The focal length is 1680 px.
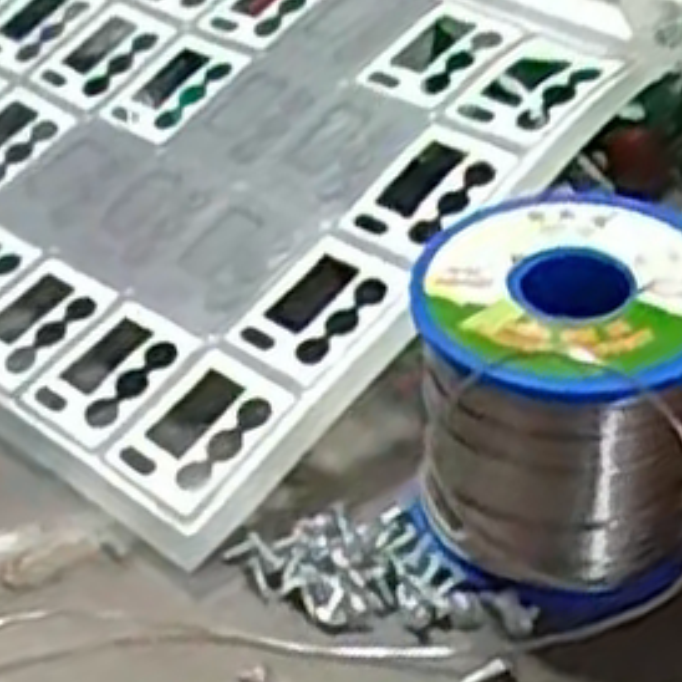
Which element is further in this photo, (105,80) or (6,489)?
(105,80)

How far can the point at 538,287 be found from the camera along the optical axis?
0.35 m

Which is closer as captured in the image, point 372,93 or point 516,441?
point 516,441

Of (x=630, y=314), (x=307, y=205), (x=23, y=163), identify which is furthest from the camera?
(x=23, y=163)

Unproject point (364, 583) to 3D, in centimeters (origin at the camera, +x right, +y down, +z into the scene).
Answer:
(0.5, 5.3, 36.5)

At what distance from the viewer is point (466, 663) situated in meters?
0.35

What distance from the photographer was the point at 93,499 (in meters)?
0.38

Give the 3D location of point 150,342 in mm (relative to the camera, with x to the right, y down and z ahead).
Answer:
(-46, 0, 403)

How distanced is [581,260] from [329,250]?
0.08 metres

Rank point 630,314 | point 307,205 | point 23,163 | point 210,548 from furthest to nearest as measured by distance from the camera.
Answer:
point 23,163, point 307,205, point 210,548, point 630,314

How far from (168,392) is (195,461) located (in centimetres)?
2.3

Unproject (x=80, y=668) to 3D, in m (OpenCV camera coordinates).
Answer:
(-0.055, 0.069, 0.348)

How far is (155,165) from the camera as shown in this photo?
44.7cm

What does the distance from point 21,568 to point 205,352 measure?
0.230 ft

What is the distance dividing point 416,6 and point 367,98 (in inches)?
1.42

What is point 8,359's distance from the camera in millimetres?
417

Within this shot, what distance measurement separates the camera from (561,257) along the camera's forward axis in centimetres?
35.7

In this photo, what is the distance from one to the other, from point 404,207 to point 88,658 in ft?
0.45

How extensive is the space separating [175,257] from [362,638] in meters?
0.12

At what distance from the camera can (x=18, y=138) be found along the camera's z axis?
47.3cm

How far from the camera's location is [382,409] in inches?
16.05

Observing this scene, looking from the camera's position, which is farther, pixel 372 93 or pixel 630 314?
pixel 372 93

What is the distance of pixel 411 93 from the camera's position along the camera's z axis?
1.436 ft
